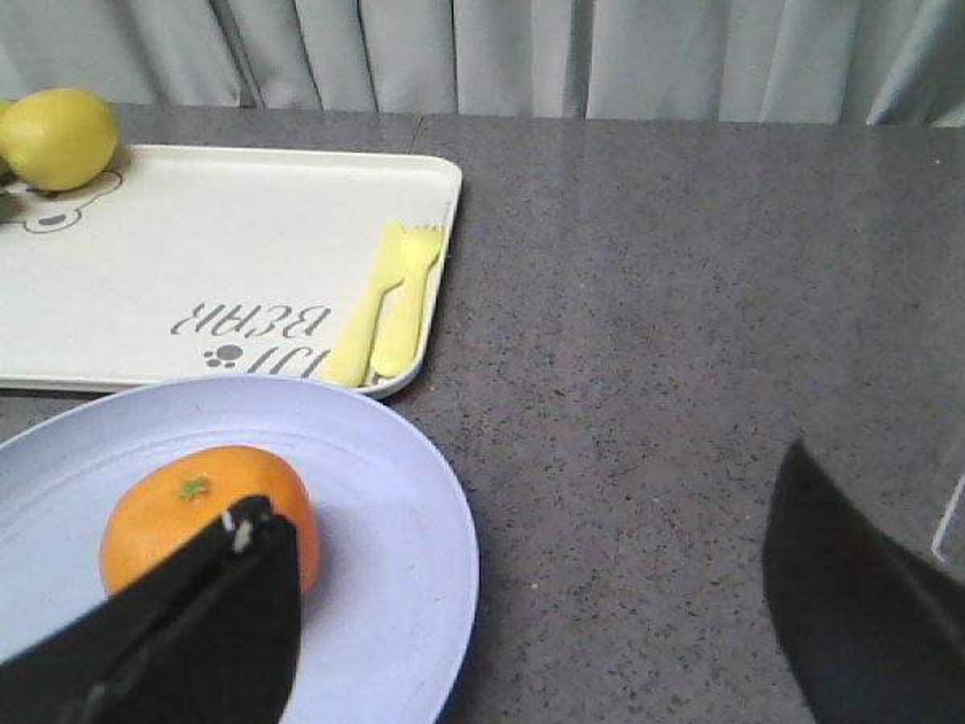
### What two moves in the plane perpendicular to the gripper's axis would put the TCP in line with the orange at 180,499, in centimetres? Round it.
12 left, 8 down

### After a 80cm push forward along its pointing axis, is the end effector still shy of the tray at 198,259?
No.

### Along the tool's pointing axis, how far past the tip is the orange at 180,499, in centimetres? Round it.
14

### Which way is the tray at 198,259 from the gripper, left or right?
left

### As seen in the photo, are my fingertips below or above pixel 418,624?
Above.

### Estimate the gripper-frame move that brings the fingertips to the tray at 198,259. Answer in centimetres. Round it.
20 left, 6 down, 38 forward

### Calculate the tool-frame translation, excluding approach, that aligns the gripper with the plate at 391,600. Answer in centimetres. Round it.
5 left, 13 down

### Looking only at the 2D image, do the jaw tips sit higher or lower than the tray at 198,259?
Lower.

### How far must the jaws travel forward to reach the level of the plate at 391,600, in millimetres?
151

